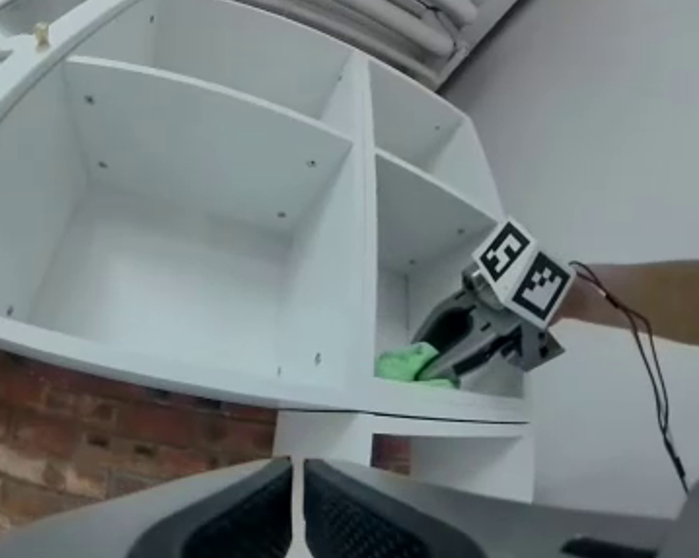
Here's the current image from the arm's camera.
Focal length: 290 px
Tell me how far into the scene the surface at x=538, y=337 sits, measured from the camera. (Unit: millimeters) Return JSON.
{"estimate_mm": 291}
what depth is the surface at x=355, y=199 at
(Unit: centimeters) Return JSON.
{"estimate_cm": 33.6}
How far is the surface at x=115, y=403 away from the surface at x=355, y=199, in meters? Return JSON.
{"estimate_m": 0.469}
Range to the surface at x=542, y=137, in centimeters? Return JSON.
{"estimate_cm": 85.7}
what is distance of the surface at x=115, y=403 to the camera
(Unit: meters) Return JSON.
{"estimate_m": 0.347}
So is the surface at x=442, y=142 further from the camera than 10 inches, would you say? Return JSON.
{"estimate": true}
